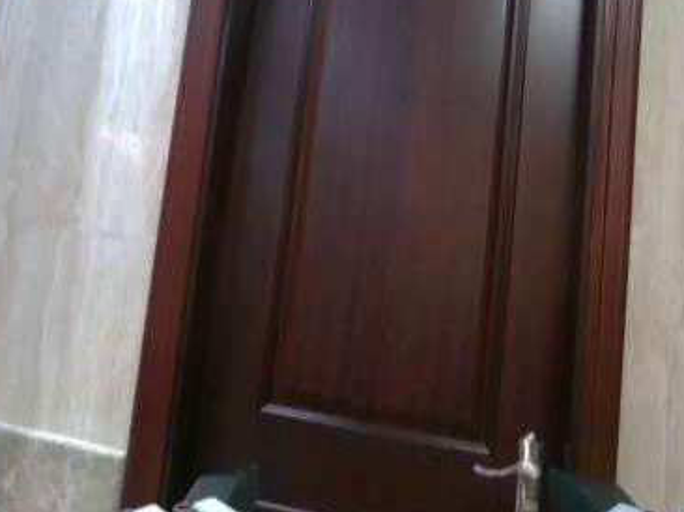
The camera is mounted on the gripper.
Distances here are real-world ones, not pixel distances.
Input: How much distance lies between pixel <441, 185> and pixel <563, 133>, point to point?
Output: 23.9cm.
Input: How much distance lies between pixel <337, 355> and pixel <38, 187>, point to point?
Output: 60.5cm.
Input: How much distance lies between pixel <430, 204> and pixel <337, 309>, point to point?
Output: 23.0cm.
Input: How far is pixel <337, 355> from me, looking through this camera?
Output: 113.6cm.
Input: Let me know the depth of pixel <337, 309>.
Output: 114.9cm.
